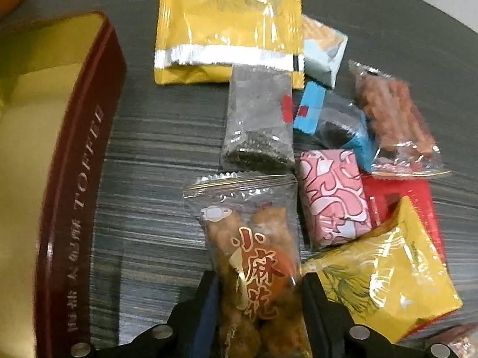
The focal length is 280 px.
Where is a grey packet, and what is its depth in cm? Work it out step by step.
Location: (258, 123)
Edges: (226, 116), (292, 123)
Size in pixels = sqrt((292 - 226)**2 + (123 - 116)**2) = 66 px
True size ~ 3.4 cm
Depth = focal length * true size / size in pixels = 280 * 3.4 / 66 = 14.4 cm
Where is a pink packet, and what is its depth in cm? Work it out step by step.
Location: (333, 204)
Edges: (320, 149), (344, 243)
Size in pixels = sqrt((344 - 320)**2 + (243 - 149)**2) = 97 px
True size ~ 5.0 cm
Depth = focal length * true size / size in pixels = 280 * 5.0 / 97 = 14.4 cm
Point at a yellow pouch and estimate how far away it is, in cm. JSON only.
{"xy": [384, 276], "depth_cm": 12.3}
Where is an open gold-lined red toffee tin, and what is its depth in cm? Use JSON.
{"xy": [78, 191], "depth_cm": 11.7}
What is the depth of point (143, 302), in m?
0.13
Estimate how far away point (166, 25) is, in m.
0.14
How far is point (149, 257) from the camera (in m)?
0.14
